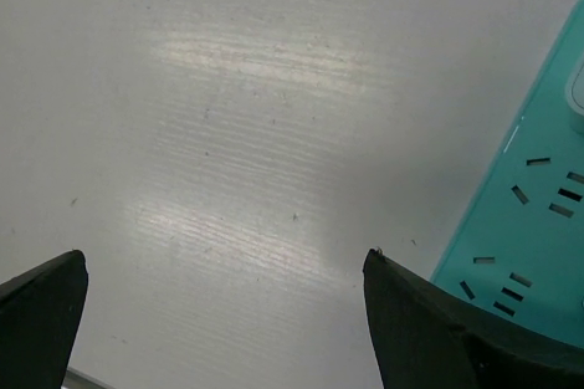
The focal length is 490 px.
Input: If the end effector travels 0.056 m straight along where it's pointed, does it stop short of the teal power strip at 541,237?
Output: Nope.
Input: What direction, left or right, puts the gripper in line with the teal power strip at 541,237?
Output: Right.
